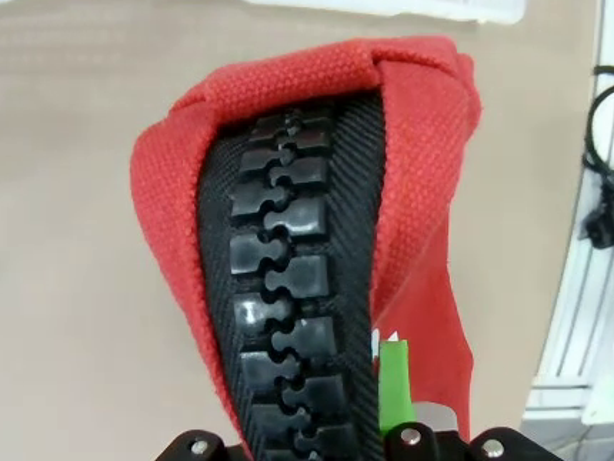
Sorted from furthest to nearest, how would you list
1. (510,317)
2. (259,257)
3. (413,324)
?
(510,317)
(413,324)
(259,257)

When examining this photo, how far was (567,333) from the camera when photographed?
1.723ft

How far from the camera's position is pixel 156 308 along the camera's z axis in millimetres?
367

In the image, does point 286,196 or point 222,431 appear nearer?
point 286,196

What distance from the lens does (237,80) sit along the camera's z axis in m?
0.083

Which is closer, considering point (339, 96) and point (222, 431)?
point (339, 96)

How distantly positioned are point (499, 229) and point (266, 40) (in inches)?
8.10

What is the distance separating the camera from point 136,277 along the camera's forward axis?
361 mm

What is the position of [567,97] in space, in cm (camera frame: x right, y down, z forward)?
(18.4, -9.4, 32.7)

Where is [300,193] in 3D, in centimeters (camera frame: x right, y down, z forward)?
(-0.1, -0.5, 6.9)

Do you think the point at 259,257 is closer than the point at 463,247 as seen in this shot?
Yes

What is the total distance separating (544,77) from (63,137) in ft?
1.111

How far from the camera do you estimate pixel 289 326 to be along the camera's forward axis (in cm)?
6.6

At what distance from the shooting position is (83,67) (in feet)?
1.057

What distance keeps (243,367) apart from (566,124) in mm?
339

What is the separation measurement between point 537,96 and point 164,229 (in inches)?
12.67

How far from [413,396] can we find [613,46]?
0.466 metres

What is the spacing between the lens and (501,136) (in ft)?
1.098

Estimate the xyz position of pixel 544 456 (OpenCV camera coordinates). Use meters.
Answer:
(0.048, 0.046, 0.090)

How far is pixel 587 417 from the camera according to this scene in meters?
0.543

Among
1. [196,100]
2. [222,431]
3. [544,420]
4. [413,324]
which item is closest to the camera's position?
[196,100]

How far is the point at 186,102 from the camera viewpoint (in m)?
0.090

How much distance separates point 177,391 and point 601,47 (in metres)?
0.510
